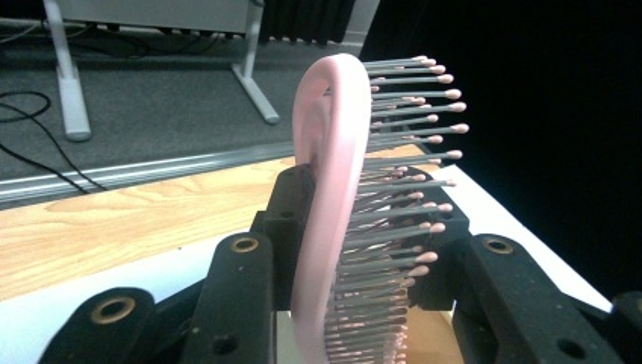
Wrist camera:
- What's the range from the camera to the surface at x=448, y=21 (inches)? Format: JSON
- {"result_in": 41.0}
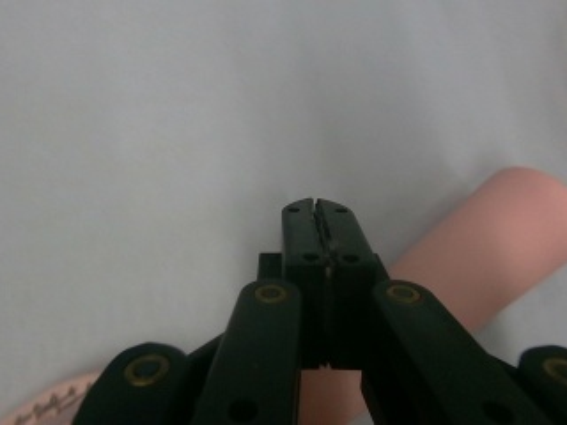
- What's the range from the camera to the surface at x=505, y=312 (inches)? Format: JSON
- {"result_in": 4.8}
